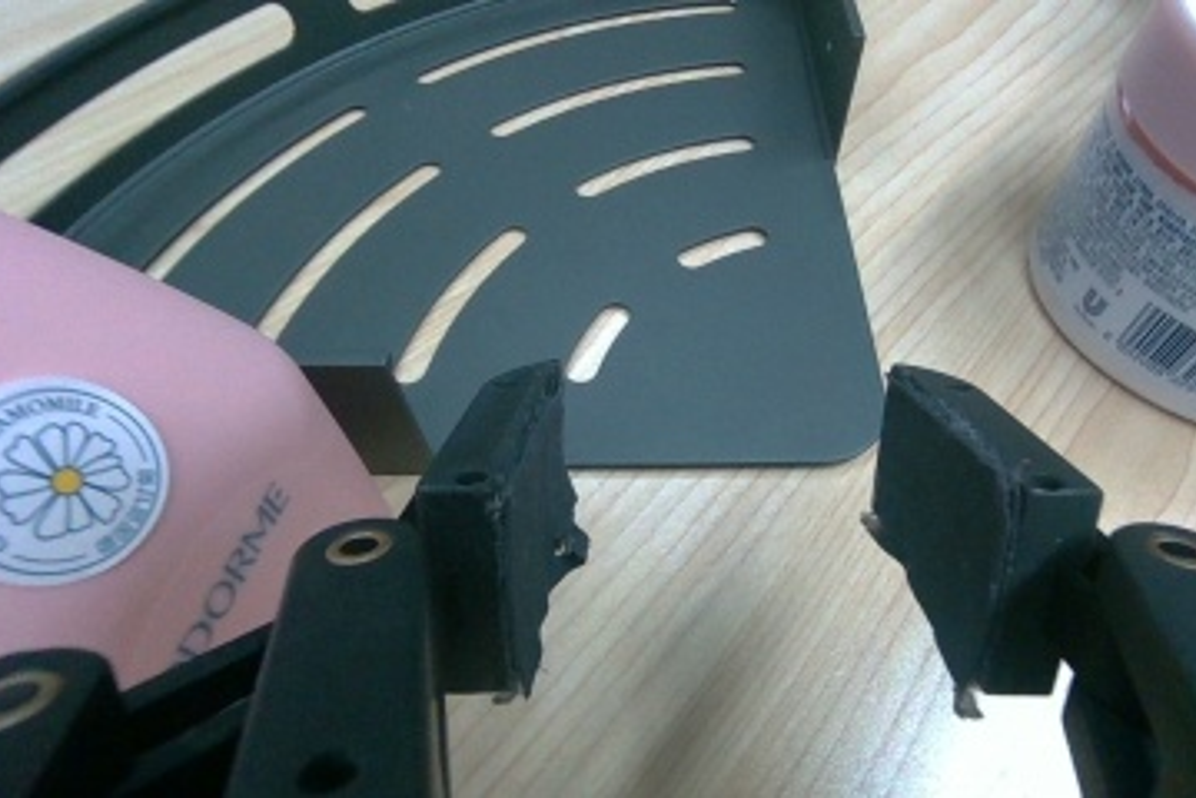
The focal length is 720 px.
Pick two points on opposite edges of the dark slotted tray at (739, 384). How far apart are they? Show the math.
Actual size ~ 21.2 cm
Edges: (68, 232), (845, 232)
Apparent size = 845 - 68 = 777 px
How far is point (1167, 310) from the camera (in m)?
0.149
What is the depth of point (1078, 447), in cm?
16.1
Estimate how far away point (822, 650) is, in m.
0.137
